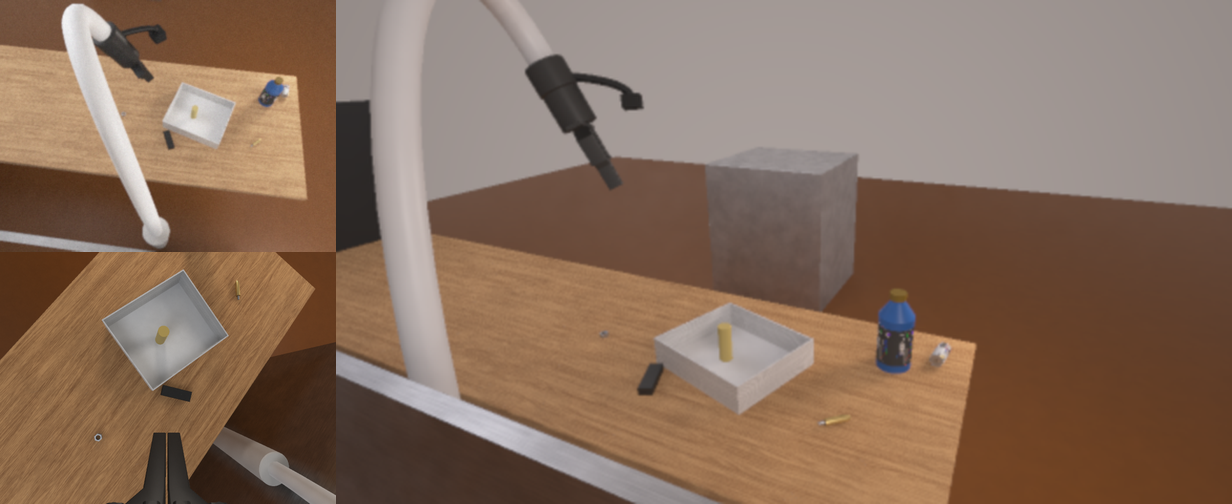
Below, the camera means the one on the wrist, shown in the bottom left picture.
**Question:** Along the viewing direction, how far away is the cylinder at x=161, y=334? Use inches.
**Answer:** 15.6

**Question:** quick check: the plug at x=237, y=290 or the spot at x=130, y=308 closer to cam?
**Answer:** spot at x=130, y=308

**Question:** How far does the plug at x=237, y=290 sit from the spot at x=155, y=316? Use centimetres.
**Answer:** 24.3

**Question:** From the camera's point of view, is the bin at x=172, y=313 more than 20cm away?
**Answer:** yes

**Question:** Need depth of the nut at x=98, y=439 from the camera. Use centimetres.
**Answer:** 42.9

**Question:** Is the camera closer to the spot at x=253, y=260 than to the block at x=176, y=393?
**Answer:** no

